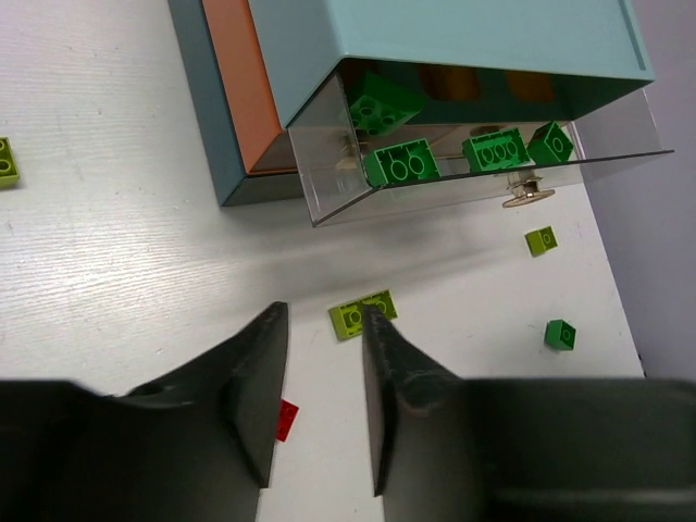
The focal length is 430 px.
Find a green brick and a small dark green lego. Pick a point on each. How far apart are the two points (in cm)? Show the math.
Green brick: pixel (346, 315), depth ≈ 42.2 cm
Small dark green lego: pixel (559, 336), depth ≈ 56.4 cm
Difference in the image plane ≈ 28.9 cm
Depth difference = 56.4 - 42.2 = 14.2 cm
Total distance = √(difference in the image plane² + depth difference²) = √(28.9² + 14.2²) = 32.2 cm
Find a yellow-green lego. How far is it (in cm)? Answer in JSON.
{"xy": [539, 239], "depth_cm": 59.2}
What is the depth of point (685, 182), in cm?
64.4
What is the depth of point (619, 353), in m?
0.656
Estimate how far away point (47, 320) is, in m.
0.317
